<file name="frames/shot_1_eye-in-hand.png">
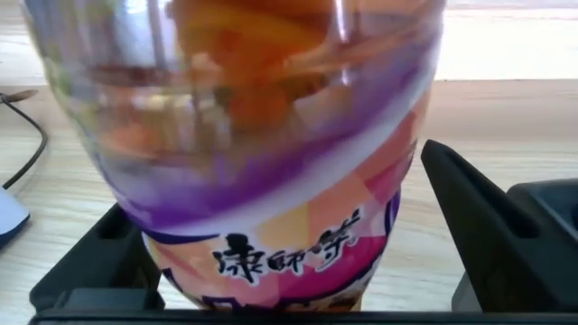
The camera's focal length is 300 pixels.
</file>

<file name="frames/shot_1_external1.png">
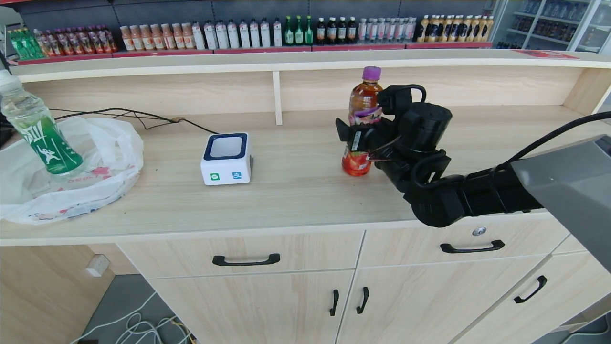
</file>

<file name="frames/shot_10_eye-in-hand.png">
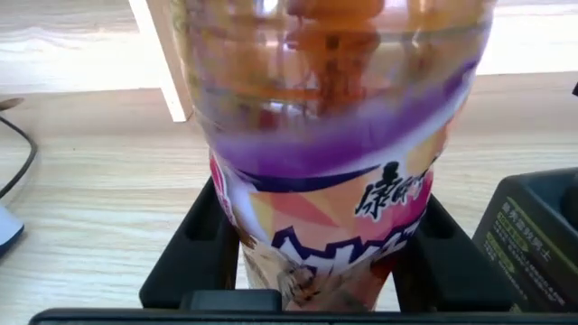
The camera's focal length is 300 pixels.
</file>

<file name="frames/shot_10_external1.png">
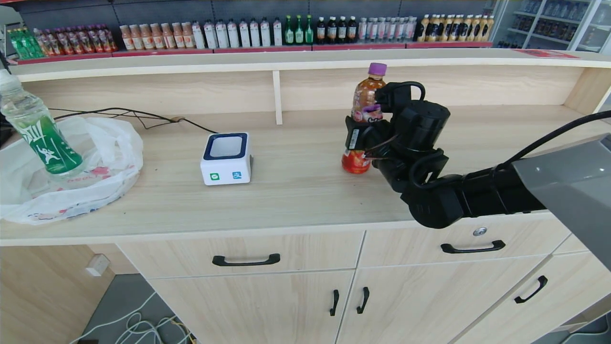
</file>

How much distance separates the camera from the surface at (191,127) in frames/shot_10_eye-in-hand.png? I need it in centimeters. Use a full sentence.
The z-distance from the camera to the surface at (191,127) in frames/shot_10_eye-in-hand.png is 35.4 centimetres.

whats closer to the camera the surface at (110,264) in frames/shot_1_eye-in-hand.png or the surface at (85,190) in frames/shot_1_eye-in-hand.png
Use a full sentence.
Between the surface at (85,190) in frames/shot_1_eye-in-hand.png and the surface at (110,264) in frames/shot_1_eye-in-hand.png, the nearer to the camera turns out to be the surface at (110,264) in frames/shot_1_eye-in-hand.png.

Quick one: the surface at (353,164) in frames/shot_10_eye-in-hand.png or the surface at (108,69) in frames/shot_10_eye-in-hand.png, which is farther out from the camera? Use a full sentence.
Ranking the surface at (108,69) in frames/shot_10_eye-in-hand.png and the surface at (353,164) in frames/shot_10_eye-in-hand.png by depth, the farther comes out as the surface at (108,69) in frames/shot_10_eye-in-hand.png.

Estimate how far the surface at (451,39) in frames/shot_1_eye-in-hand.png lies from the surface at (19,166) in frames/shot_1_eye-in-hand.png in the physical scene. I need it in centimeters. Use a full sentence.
As the crow flies, the surface at (19,166) in frames/shot_1_eye-in-hand.png to the surface at (451,39) in frames/shot_1_eye-in-hand.png is 49.9 centimetres.

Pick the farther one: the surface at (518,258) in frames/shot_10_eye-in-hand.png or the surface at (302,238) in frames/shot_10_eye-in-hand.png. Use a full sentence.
Of the surface at (518,258) in frames/shot_10_eye-in-hand.png and the surface at (302,238) in frames/shot_10_eye-in-hand.png, the more distant from the viewpoint is the surface at (518,258) in frames/shot_10_eye-in-hand.png.

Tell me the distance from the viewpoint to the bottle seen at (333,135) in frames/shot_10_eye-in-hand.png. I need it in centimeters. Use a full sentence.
Measured from the camera, the bottle seen at (333,135) in frames/shot_10_eye-in-hand.png is 5.5 centimetres away.

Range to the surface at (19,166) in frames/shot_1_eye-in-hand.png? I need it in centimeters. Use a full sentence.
Measured from the camera, the surface at (19,166) in frames/shot_1_eye-in-hand.png is 32.1 centimetres away.

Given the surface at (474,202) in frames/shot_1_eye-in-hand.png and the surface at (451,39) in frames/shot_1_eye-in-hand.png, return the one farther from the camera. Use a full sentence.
Between the surface at (474,202) in frames/shot_1_eye-in-hand.png and the surface at (451,39) in frames/shot_1_eye-in-hand.png, the greater distance from the camera belongs to the surface at (451,39) in frames/shot_1_eye-in-hand.png.

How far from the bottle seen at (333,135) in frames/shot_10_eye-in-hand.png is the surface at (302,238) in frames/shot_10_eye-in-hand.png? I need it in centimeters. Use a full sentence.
The real-world distance between the surface at (302,238) in frames/shot_10_eye-in-hand.png and the bottle seen at (333,135) in frames/shot_10_eye-in-hand.png is approximately 2.9 centimetres.

